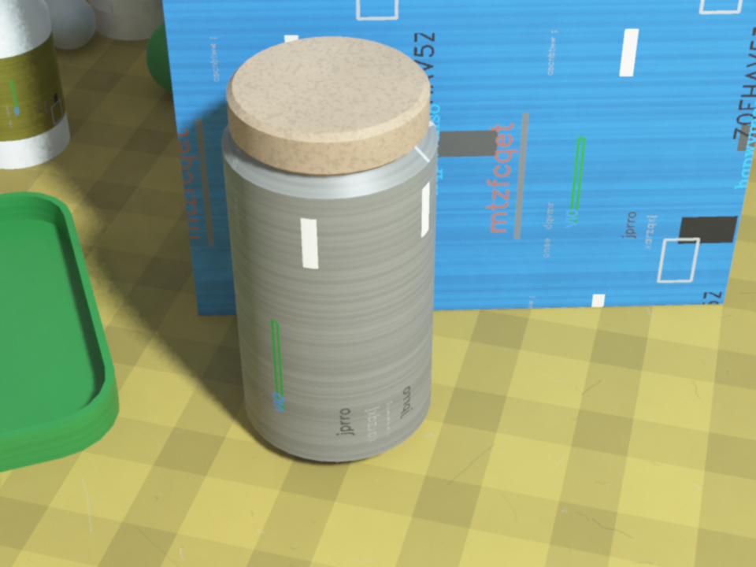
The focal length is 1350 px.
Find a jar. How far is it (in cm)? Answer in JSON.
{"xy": [332, 243], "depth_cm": 41.4}
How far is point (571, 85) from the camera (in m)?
0.48
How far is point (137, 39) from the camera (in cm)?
72.8
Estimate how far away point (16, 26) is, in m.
0.59
